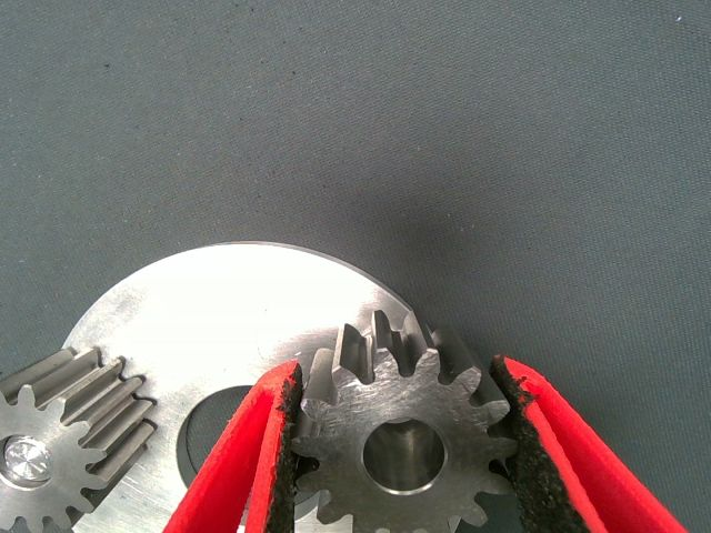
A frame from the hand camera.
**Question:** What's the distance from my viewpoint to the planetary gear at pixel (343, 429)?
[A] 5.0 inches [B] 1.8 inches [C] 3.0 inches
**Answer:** [C] 3.0 inches

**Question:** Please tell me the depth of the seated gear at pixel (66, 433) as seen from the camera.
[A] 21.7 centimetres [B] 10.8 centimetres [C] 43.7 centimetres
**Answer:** [B] 10.8 centimetres

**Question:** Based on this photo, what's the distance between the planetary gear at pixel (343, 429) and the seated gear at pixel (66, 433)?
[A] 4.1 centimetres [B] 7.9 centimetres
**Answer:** [B] 7.9 centimetres

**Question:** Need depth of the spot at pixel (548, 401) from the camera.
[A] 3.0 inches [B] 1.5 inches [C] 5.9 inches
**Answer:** [A] 3.0 inches

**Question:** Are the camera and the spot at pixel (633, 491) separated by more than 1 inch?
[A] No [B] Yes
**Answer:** [B] Yes

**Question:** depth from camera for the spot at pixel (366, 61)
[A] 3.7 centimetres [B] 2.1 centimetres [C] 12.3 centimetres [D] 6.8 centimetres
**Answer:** [C] 12.3 centimetres

